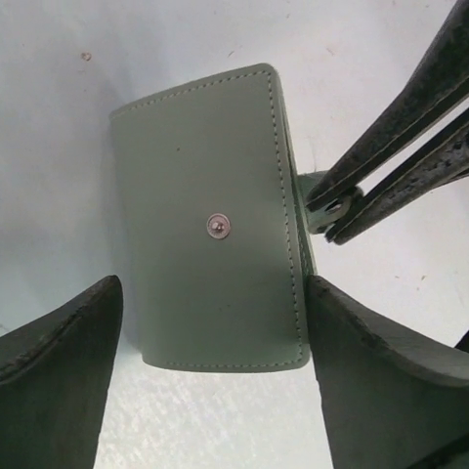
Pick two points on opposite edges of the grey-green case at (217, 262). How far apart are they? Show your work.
Actual size ≈ 9.8 cm
Endpoints: (200, 80), (228, 371)
Apparent size = √((228 - 200)² + (371 - 80)²) = 292 px
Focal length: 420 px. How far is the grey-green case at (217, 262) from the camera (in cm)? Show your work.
Distance = focal length · actual size / apparent size = 420 · 9.8 / 292 = 14.1 cm
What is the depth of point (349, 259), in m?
0.242
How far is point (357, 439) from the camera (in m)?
0.094
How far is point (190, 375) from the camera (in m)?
0.191
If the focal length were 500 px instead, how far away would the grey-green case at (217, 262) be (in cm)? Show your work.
Distance = focal length · actual size / apparent size = 500 · 9.8 / 292 = 16.8 cm
